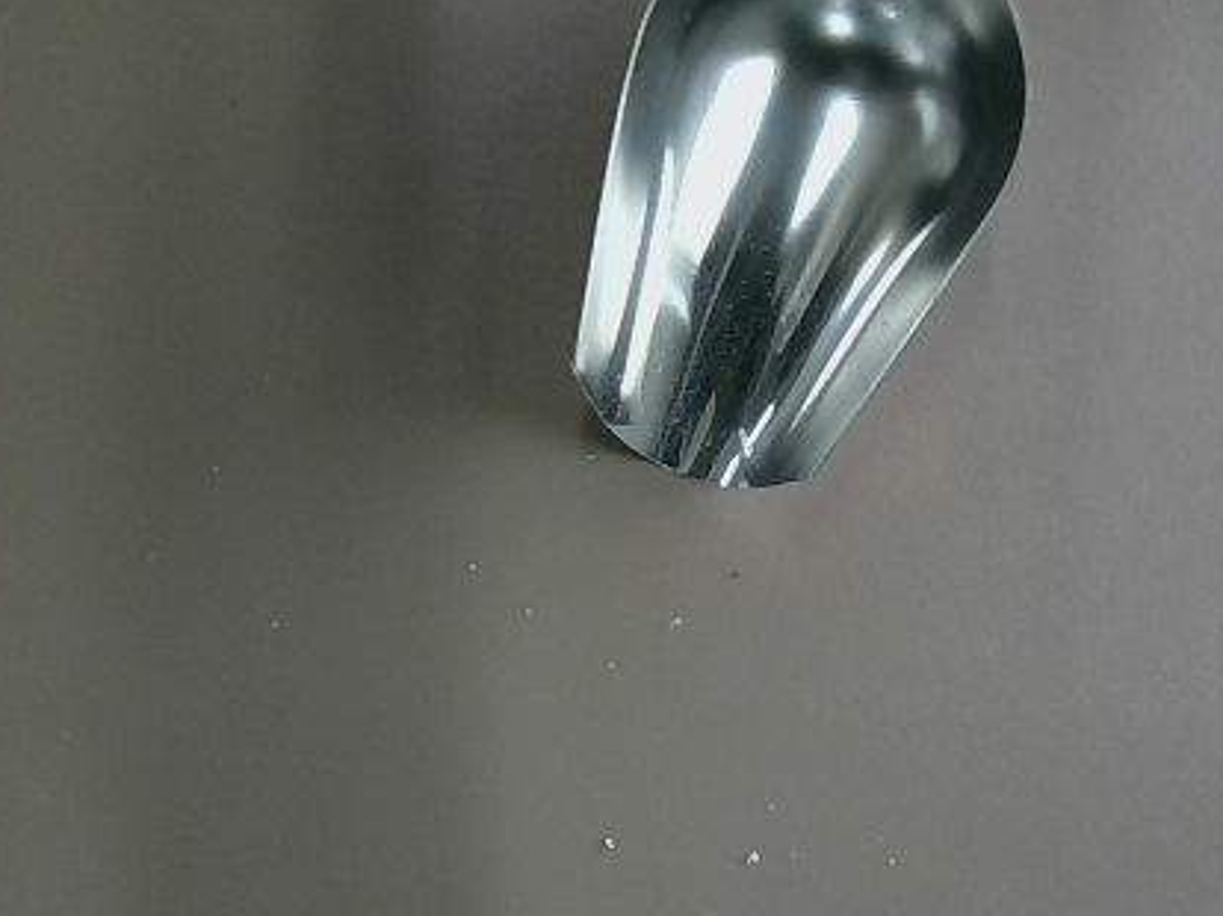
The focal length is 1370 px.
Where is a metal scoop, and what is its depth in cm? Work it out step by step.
Location: (804, 208)
Edges: (617, 120), (994, 204)
Size in the image = sqrt((994 - 617)^2 + (204 - 120)^2) = 386 px
Physical size: about 9.6 cm
Depth = focal length * physical size / size in the image = 1370 * 9.6 / 386 = 34.1 cm
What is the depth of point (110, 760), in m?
0.361
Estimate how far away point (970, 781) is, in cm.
37.7
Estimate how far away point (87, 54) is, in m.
0.357
